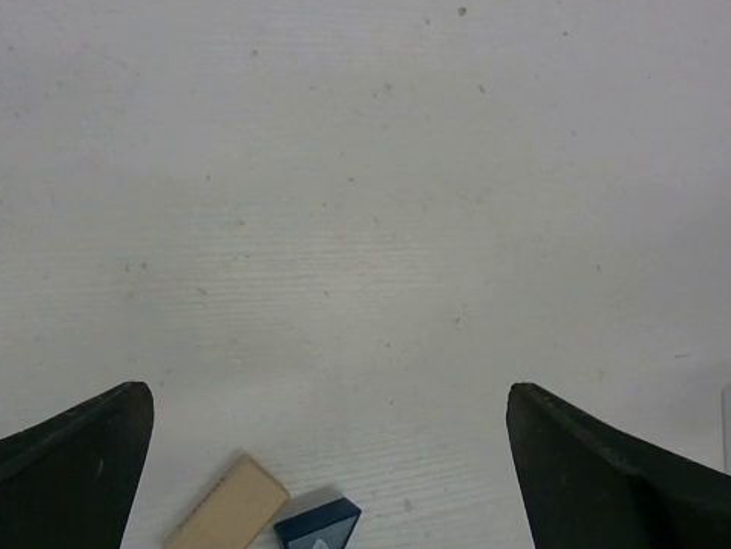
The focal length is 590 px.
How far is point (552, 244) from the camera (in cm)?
35.6
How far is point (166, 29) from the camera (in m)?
0.298
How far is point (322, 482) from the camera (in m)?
0.310
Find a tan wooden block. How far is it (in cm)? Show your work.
Pixel: (222, 526)
Edges: (202, 502), (248, 544)
Size in the image = sqrt((248 - 202)**2 + (544 - 502)**2) = 62 px
Real size ~ 3.0 cm
Depth = focal length * real size / size in the image = 590 * 3.0 / 62 = 28.5 cm
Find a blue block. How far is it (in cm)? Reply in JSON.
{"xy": [313, 539], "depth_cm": 27.8}
